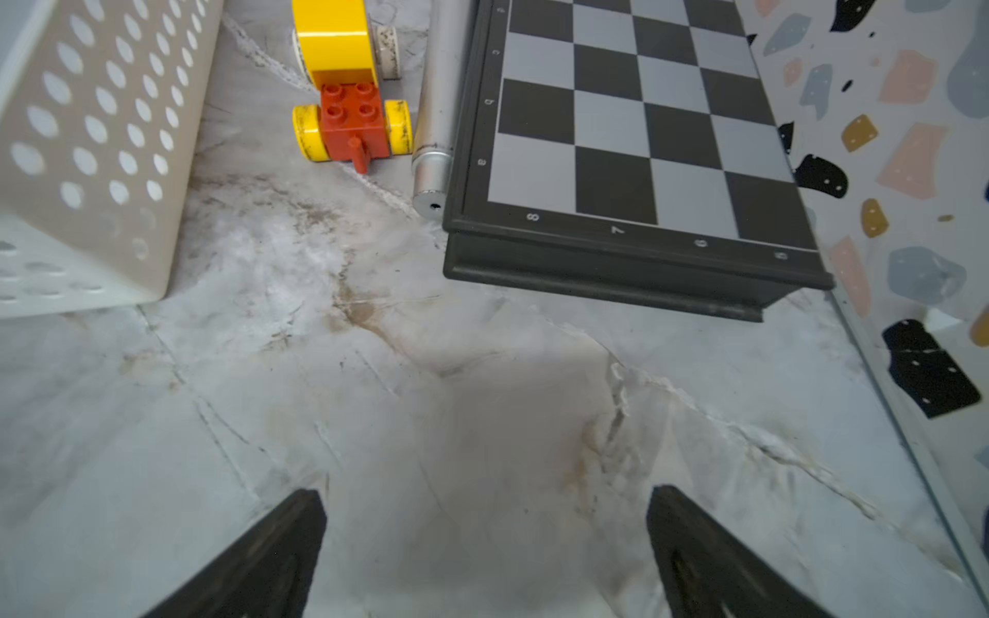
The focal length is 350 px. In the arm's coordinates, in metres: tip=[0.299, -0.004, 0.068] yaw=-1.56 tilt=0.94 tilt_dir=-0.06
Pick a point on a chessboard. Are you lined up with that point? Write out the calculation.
Chessboard: at (623, 174)
Spot straight below the gripper: (475, 501)
Offset right in the picture ≈ 0.067 m
Offset up in the picture ≈ 0.134 m
Picture right, in the arm's axes = (cos(yaw), sin(yaw)) = (cos(-1.56), sin(-1.56)) = (0.011, -1.000)
Picture up, in the arm's axes = (-sin(yaw), cos(yaw)) = (1.000, 0.011)
Move = offset right · picture right + offset up · picture up = 0.067 · (0.011, -1.000) + 0.134 · (1.000, 0.011) = (0.135, -0.066) m
New position = tip + move = (0.299, -0.004) + (0.135, -0.066) = (0.434, -0.070) m
Distance to move = √(0.135² + (-0.066)²) = 0.150 m
Lined up (within 0.02 m)? 0.150 ≥ 0.02, so no
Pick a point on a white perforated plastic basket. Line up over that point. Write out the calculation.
White perforated plastic basket: at (104, 69)
Spot straight below the gripper: (475, 501)
Offset right in the picture ≈ -0.159 m
Offset up in the picture ≈ 0.146 m
Picture right, in the arm's axes = (cos(yaw), sin(yaw)) = (cos(-1.56), sin(-1.56)) = (0.011, -1.000)
Picture up, in the arm's axes = (-sin(yaw), cos(yaw)) = (1.000, 0.011)
Move = offset right · picture right + offset up · picture up = -0.159 · (0.011, -1.000) + 0.146 · (1.000, 0.011) = (0.144, 0.161) m
New position = tip + move = (0.299, -0.004) + (0.144, 0.161) = (0.443, 0.157) m
Distance to move = √(0.144² + 0.161²) = 0.216 m
Already lined up (within 0.02 m)? 0.216 ≥ 0.02, so no
